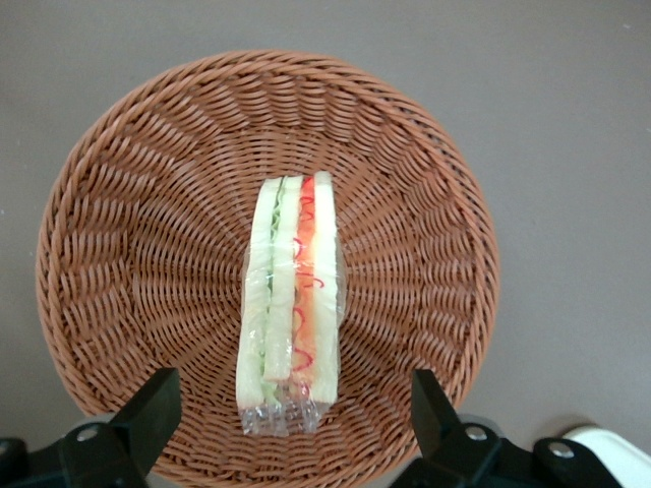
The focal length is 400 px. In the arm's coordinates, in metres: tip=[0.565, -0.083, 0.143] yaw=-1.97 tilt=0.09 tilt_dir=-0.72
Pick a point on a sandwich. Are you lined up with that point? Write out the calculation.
Sandwich: at (292, 305)
Where the gripper would land: (300, 356)
Offset right in the image ≈ -0.005 m
Offset up in the image ≈ 0.021 m
Image right, in the arm's axes = (cos(yaw), sin(yaw)) = (cos(-1.97), sin(-1.97)) = (-0.389, -0.921)
Image up, in the arm's axes = (-sin(yaw), cos(yaw)) = (0.921, -0.389)
Move = offset right × image right + offset up × image up = -0.005 × (-0.389, -0.921) + 0.021 × (0.921, -0.389) = (0.021, -0.004) m
Target = tip + move = (0.565, -0.083) + (0.021, -0.004) = (0.586, -0.087) m
Length of the move = √(0.021² + (-0.004)²) = 0.021 m
Lined up (within 0.02 m)? 0.021 ≥ 0.02, so no
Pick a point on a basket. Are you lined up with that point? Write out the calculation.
Basket: at (133, 203)
Where the gripper would land: (300, 356)
Offset right in the image ≈ -0.123 m
Offset up in the image ≈ 0.077 m
Image right, in the arm's axes = (cos(yaw), sin(yaw)) = (cos(-1.97), sin(-1.97)) = (-0.389, -0.921)
Image up, in the arm's axes = (-sin(yaw), cos(yaw)) = (0.921, -0.389)
Move = offset right × image right + offset up × image up = -0.123 × (-0.389, -0.921) + 0.077 × (0.921, -0.389) = (0.119, 0.083) m
Target = tip + move = (0.565, -0.083) + (0.119, 0.083) = (0.684, 0.000) m
Length of the move = √(0.119² + 0.083²) = 0.145 m
Lined up (within 0.02 m)? 0.145 ≥ 0.02, so no
